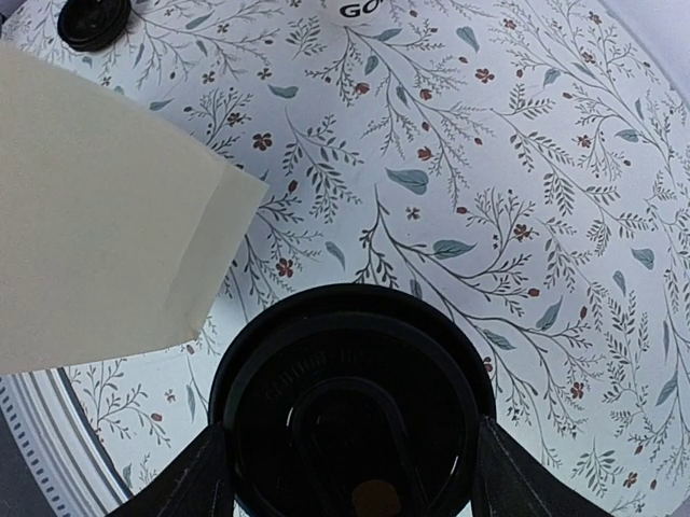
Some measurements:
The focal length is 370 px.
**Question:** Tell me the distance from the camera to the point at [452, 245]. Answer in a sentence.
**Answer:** From the viewpoint of this photo, the point at [452, 245] is 264 millimetres away.

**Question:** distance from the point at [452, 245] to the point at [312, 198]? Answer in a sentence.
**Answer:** The straight-line distance between the point at [452, 245] and the point at [312, 198] is 110 millimetres.

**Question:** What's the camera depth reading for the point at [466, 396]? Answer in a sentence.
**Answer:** From the viewpoint of this photo, the point at [466, 396] is 88 millimetres away.

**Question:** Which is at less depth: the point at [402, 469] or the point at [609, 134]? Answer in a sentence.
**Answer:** Of the point at [402, 469] and the point at [609, 134], the lower depth value goes to the point at [402, 469].

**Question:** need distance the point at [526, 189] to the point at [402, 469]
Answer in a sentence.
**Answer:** The point at [526, 189] and the point at [402, 469] are 248 millimetres apart.

